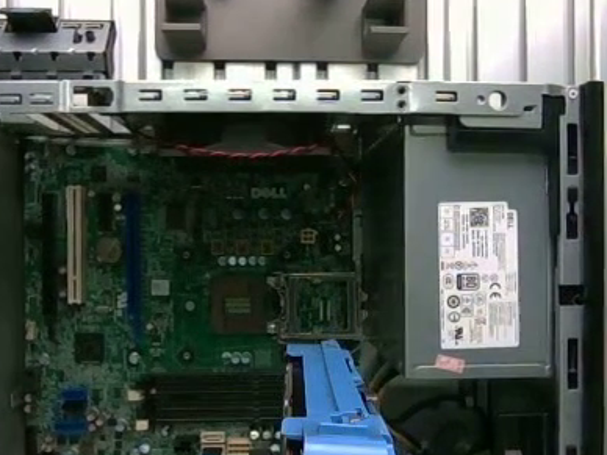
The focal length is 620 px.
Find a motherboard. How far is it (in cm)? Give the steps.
Position in the image: (175, 266)
Edges: (25, 302), (360, 302)
Size in the image = 360 - 25 = 335 px
Physical size ≈ 24.5 cm
Distance from the camera = focal length × physical size / size in the image = 620 × 24.5 / 335 = 45.3 cm
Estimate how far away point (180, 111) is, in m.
0.304
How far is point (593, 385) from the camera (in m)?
0.318
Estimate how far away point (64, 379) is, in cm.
45.5
